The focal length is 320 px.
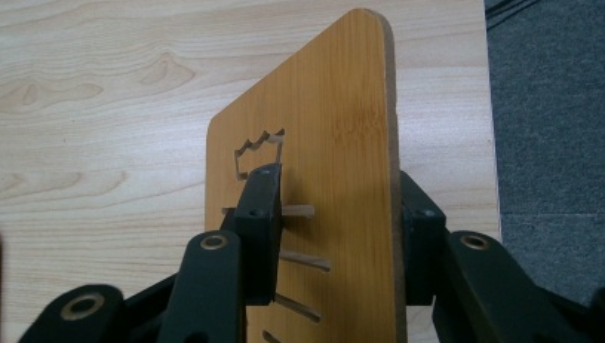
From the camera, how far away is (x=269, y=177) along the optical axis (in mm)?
93

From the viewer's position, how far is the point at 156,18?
0.21m

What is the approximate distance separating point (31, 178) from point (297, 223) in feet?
0.72

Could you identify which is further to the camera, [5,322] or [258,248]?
[5,322]

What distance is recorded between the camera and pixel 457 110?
171 mm

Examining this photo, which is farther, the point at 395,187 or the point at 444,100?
the point at 444,100

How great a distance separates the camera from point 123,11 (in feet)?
0.70

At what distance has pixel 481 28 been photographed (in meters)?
0.17

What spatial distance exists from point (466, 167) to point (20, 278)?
28.2 centimetres

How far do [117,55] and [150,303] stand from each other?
20.3 centimetres

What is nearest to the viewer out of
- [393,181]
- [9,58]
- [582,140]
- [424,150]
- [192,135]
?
[393,181]

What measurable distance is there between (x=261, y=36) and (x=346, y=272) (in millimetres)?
163

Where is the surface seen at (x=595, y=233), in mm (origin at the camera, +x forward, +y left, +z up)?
(751, -678, -144)

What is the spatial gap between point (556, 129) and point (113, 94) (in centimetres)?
94.2

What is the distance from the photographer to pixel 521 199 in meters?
0.79

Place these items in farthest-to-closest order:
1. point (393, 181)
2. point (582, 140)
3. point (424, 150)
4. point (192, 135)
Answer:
point (582, 140) > point (192, 135) > point (424, 150) > point (393, 181)

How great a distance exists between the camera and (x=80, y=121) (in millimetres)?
212

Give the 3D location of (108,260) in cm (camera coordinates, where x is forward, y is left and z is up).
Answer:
(19.8, 12.0, -5.5)

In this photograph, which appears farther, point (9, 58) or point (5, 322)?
point (9, 58)

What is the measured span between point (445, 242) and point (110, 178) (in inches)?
8.01

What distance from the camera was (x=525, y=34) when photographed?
2.690 ft

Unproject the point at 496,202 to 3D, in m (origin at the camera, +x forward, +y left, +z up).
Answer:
(0.163, -0.098, -0.016)

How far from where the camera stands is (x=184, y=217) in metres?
0.19
